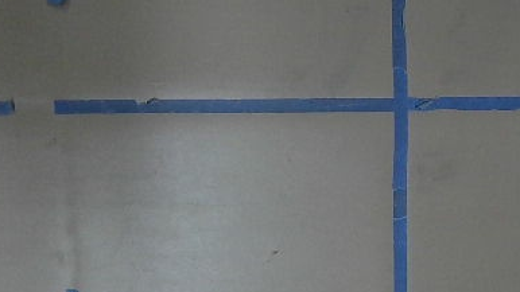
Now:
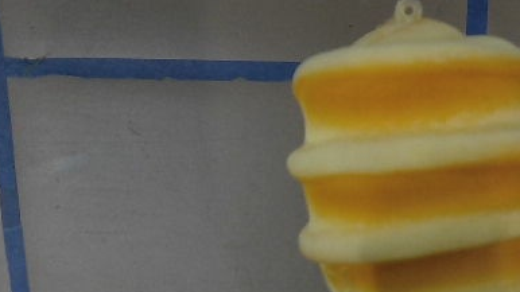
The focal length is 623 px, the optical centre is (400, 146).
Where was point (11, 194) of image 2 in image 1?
[402, 193]
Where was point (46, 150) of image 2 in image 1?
[430, 161]
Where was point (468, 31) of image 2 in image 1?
out of view
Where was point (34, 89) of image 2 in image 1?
[426, 119]
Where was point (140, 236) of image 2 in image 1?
[491, 221]
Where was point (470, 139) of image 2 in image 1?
out of view
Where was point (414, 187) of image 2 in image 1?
out of view
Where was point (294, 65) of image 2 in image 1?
out of view
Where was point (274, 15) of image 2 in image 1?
out of view
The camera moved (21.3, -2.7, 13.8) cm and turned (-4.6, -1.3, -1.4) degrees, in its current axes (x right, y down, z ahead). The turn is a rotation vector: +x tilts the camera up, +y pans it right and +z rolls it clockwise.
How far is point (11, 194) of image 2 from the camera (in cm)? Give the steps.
In image 1: (402, 193)
Lens distortion: small
Corrected for the turn = (402, 193) rotated by (4.6, 1.3, 1.4) degrees = (416, 143)
Shift in x = 416 - 11 = 405 px
Pixels from centre = 416 - 400 = 16 px
Depth = (focal length · move right - pixels from centre · move ahead) / shift = (623 · 21.3 - 16 · 13.8) / 405 = (13269.9 - 220.8) / 405 = 13049.1 / 405 = 32.2 cm
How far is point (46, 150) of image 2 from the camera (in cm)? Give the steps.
In image 1: (430, 161)
Lens distortion: small
Corrected for the turn = (430, 161) rotated by (4.6, 1.3, 1.4) degrees = (444, 112)
Shift in x = 444 - 46 = 398 px
Pixels from centre = 444 - 400 = 44 px
Depth = (focal length · move right - pixels from centre · move ahead) / shift = (623 · 21.3 - 44 · 13.8) / 398 = (13269.9 - 607.2) / 398 = 12662.7 / 398 = 31.8 cm
